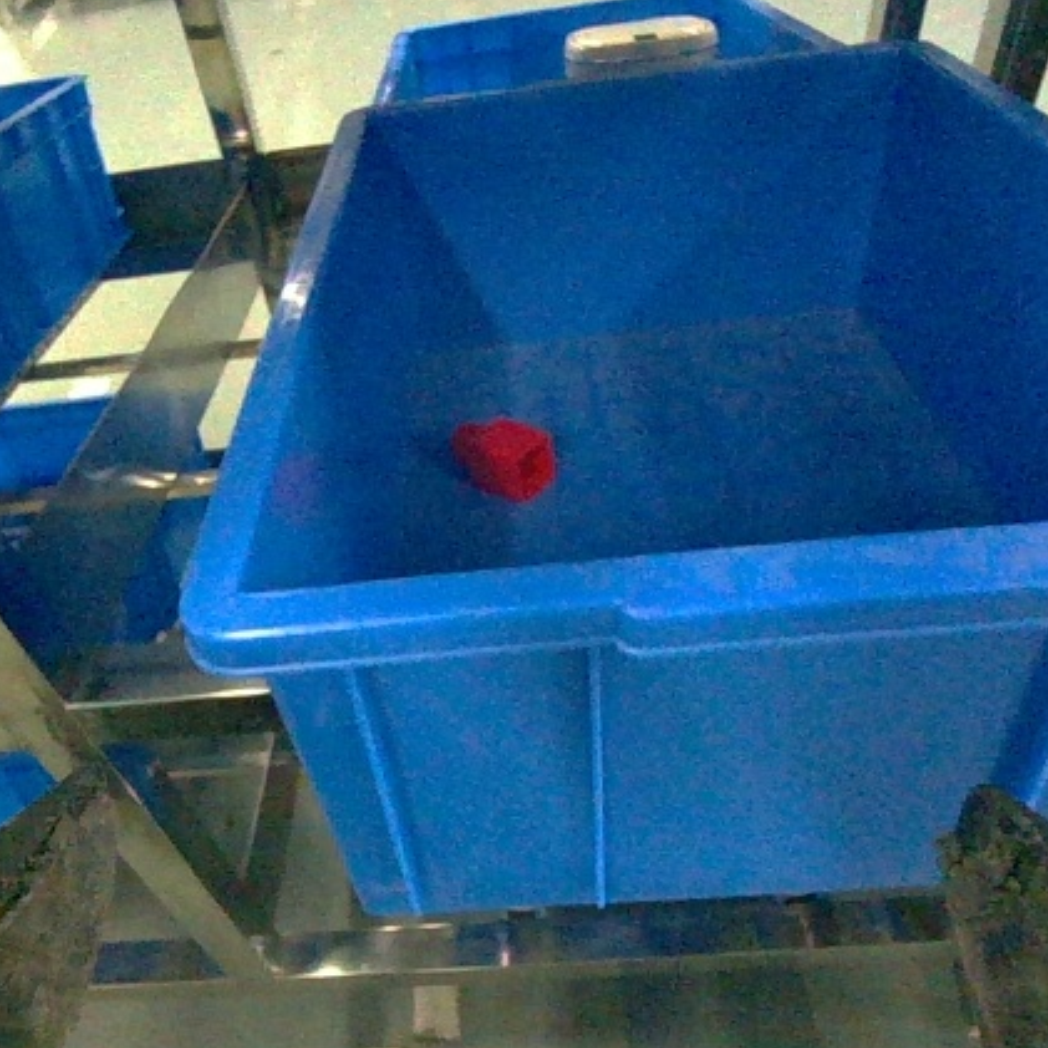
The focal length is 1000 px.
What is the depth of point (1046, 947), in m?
0.084
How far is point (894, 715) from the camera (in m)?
0.276
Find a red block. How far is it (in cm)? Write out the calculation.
Pixel: (504, 454)
Edge pixels: (450, 440), (556, 475)
Apparent size = sqrt((556 - 450)^2 + (475 - 440)^2) = 112 px
Actual size ≈ 6.6 cm
Depth = focal length * actual size / apparent size = 1000 * 6.6 / 112 = 58.9 cm
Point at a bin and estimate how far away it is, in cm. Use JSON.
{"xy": [673, 623], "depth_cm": 24.1}
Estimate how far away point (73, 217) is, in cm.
94.7
